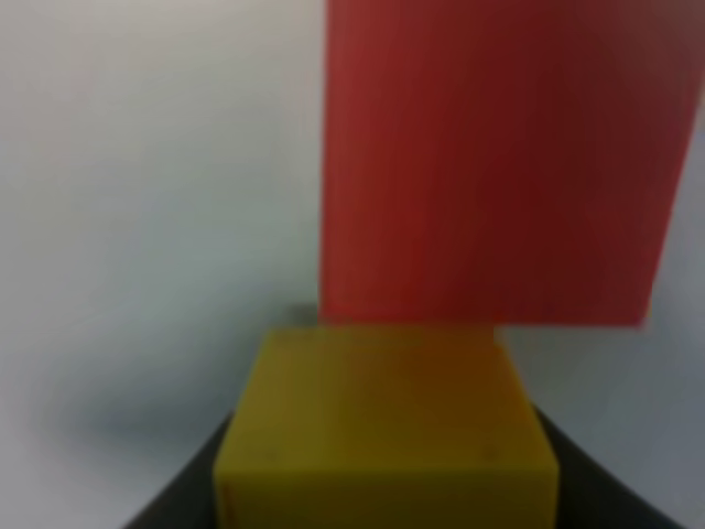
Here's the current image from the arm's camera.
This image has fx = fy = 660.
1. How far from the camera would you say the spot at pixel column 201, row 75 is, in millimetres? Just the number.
112
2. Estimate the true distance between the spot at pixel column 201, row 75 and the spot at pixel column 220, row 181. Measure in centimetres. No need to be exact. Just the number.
2
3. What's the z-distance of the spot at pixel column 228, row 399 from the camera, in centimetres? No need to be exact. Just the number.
14
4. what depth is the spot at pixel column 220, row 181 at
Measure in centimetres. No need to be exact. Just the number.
12
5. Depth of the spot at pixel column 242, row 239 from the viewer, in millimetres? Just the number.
123
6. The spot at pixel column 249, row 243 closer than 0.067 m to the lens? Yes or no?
No
